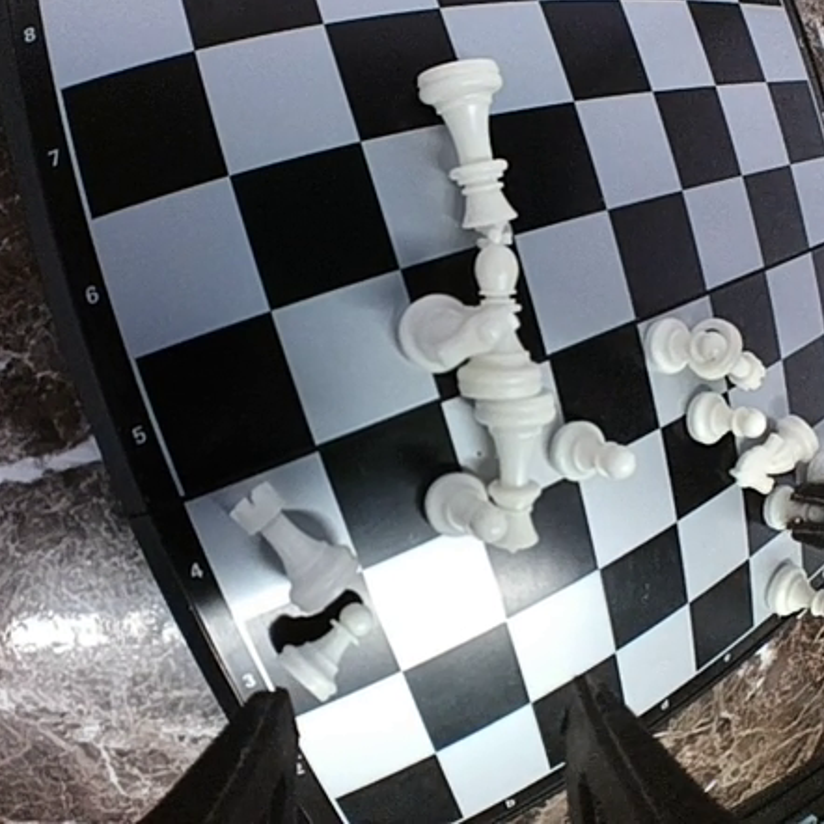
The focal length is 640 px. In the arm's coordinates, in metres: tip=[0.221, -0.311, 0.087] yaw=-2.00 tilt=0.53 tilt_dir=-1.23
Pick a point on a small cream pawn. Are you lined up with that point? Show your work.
Small cream pawn: pixel (578, 450)
Going straight down, the gripper lands at: (338, 599)
Error right in the picture ≈ 0.061 m
Error up in the picture ≈ 0.032 m
Picture right, in the arm's axes = (cos(yaw), sin(yaw)) = (cos(-2.00), sin(-2.00)) = (-0.416, -0.909)
Picture up, in the arm's axes = (-sin(yaw), cos(yaw)) = (0.909, -0.416)
Move = error right * picture right + error up * picture up = 0.061 * (-0.416, -0.909) + 0.032 * (0.909, -0.416) = (0.004, -0.069) m
New position = tip + move = (0.221, -0.311) + (0.004, -0.069) = (0.225, -0.380) m
Length of the move = sqrt(0.004^2 + (-0.069)^2) = 0.069 m
Lined up (within 0.02 m)? 0.069 >= 0.02, so no
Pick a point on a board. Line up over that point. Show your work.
Board: pixel (232, 153)
Going straight down, the gripper lands at: (338, 599)
Error right in the picture ≈ -0.022 m
Error up in the picture ≈ 0.102 m
Picture right, in the arm's axes = (cos(yaw), sin(yaw)) = (cos(-2.00), sin(-2.00)) = (-0.416, -0.909)
Picture up, in the arm's axes = (-sin(yaw), cos(yaw)) = (0.909, -0.416)
Move = error right * picture right + error up * picture up = -0.022 * (-0.416, -0.909) + 0.102 * (0.909, -0.416) = (0.102, -0.022) m
New position = tip + move = (0.221, -0.311) + (0.102, -0.022) = (0.323, -0.333) m
Length of the move = sqrt(0.102^2 + (-0.022)^2) = 0.104 m
Lined up before the move (within 0.02 m)? 0.104 >= 0.02, so no
